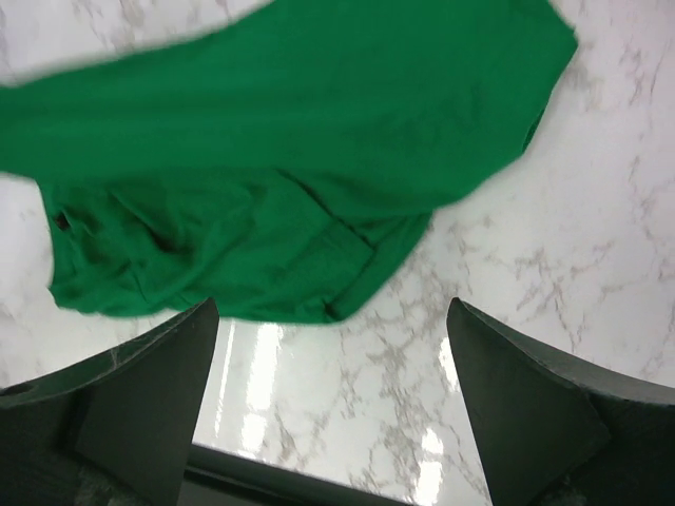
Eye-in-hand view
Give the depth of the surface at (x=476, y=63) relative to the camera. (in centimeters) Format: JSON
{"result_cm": 34.5}

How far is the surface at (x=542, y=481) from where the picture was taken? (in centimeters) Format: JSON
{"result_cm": 8.2}

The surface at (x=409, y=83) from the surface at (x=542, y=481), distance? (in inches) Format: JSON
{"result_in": 13.2}

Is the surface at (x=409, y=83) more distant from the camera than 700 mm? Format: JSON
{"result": false}

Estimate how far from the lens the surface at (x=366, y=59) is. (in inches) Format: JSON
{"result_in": 14.3}

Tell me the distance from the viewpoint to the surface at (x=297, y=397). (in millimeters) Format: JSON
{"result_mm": 362}

